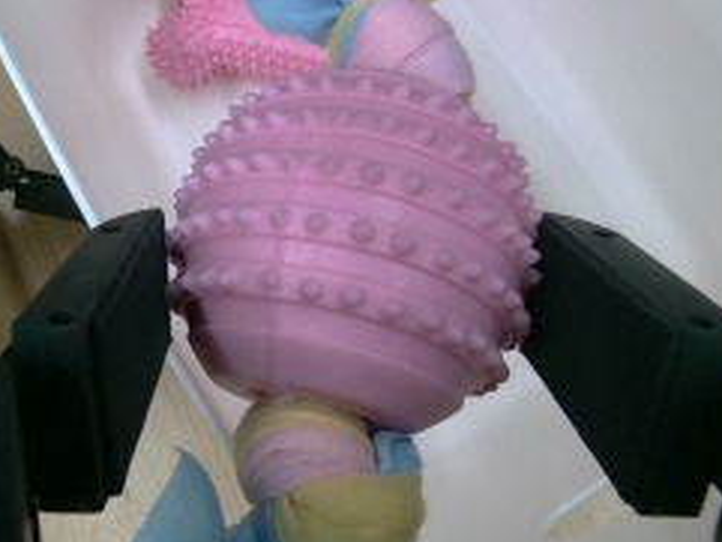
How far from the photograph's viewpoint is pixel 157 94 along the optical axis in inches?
10.83

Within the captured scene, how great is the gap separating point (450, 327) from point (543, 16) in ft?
0.71

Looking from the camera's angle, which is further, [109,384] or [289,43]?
[289,43]

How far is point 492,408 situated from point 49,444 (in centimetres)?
21.3

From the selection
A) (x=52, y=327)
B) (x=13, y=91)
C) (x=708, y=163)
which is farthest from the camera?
(x=13, y=91)

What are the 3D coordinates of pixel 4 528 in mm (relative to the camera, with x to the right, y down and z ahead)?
(-27, 20, 48)

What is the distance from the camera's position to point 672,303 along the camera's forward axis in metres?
0.08

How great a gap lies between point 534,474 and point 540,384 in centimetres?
6.3

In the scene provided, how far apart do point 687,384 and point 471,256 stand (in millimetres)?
27

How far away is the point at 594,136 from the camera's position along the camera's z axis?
26.8 cm

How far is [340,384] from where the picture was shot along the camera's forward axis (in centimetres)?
7.9

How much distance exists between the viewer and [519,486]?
0.20 m

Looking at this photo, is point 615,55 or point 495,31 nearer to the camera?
point 615,55

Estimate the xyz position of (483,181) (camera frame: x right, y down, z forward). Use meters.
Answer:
(0.016, -0.012, 0.085)

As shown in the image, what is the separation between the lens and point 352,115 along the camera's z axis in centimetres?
8.2

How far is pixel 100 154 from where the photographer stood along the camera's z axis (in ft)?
0.57

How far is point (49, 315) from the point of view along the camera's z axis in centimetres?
6.8
